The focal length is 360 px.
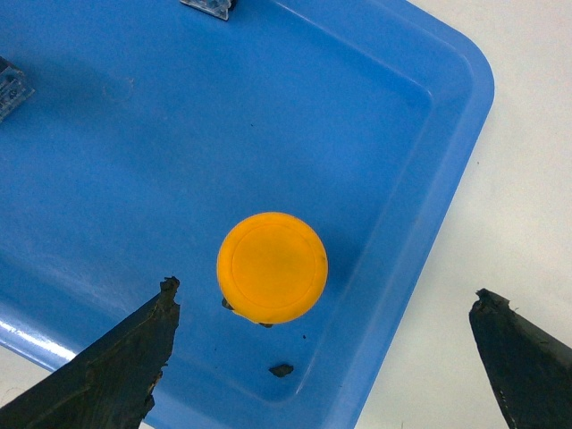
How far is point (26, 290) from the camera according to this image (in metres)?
0.168

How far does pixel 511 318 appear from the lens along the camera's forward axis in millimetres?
87

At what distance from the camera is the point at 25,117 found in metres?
0.192

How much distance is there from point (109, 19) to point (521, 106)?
27.3 cm

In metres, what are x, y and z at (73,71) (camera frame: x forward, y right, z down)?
(0.202, -0.124, -0.087)

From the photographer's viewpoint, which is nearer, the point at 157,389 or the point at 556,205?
the point at 157,389

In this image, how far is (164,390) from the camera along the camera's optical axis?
150 mm

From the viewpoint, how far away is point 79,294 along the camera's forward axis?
0.581ft

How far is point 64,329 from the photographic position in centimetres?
15.2

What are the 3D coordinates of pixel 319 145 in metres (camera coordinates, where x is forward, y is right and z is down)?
(0.215, 0.017, -0.047)

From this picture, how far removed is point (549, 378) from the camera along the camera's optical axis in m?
0.074

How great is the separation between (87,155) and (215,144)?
6.9 cm

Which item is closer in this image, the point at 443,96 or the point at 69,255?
the point at 69,255

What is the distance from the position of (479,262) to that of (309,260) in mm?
143

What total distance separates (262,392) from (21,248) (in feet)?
0.463

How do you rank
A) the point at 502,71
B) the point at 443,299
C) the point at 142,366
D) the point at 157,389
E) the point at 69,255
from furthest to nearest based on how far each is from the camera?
the point at 502,71, the point at 443,299, the point at 69,255, the point at 157,389, the point at 142,366

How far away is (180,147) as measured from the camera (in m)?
0.201

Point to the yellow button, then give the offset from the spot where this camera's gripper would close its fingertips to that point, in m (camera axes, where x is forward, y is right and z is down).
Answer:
[272,266], offset (0.019, -0.015, -0.008)
